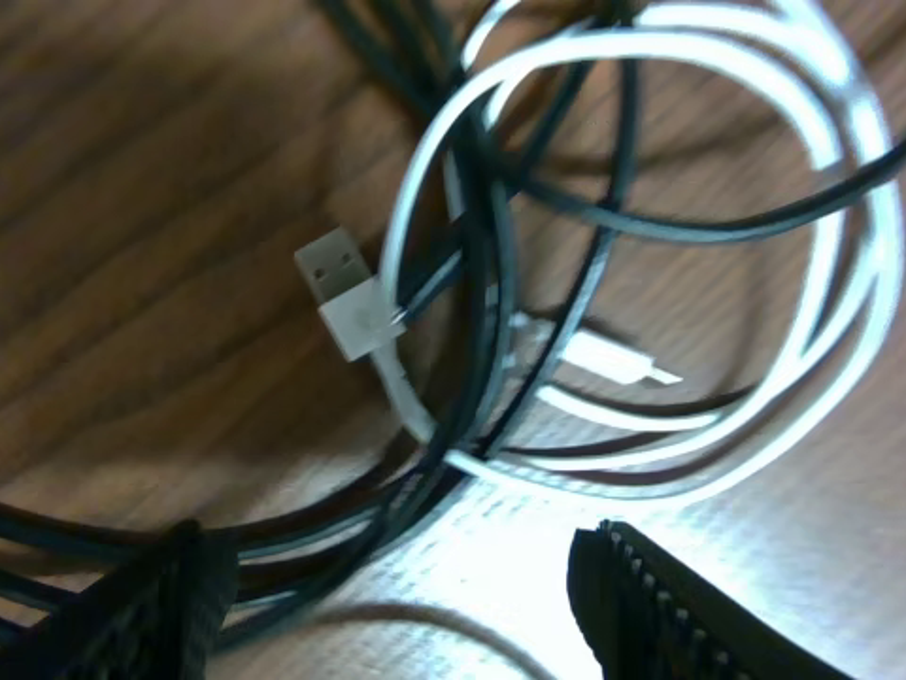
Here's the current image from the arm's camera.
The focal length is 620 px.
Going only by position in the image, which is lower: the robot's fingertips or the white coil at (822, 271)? the robot's fingertips
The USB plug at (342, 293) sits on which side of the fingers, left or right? left
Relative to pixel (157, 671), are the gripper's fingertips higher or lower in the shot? higher
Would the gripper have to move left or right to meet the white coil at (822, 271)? right
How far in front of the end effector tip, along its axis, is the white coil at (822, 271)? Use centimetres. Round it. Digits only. 7
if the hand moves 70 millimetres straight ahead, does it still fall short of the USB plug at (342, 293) no
